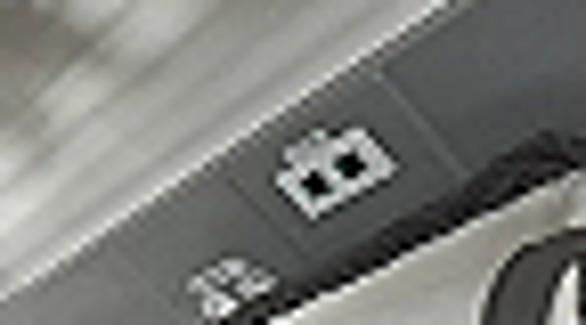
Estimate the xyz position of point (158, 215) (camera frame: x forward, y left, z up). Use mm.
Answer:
(481, 84, -34)

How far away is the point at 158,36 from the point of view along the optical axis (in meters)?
0.46

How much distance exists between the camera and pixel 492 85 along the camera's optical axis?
0.34 meters

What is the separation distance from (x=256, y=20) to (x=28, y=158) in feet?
0.76

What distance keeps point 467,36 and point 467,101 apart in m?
0.04

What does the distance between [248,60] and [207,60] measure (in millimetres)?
28

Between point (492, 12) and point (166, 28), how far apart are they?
213mm

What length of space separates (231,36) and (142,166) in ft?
0.44

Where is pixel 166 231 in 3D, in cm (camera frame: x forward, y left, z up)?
(48.6, 8.0, -4.5)

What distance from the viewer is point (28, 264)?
0.63 meters

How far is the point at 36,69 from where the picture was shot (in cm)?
50.8

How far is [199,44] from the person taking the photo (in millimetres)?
448

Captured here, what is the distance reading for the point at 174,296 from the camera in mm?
519

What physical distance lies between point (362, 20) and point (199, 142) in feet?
0.50

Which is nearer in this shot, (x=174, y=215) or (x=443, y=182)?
(x=443, y=182)

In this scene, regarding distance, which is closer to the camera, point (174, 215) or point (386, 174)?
point (386, 174)

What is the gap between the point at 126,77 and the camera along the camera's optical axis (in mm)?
483

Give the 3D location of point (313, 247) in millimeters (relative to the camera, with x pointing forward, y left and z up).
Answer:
(441, -14, -52)

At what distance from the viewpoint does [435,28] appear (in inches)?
13.10

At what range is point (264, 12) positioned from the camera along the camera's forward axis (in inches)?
16.45
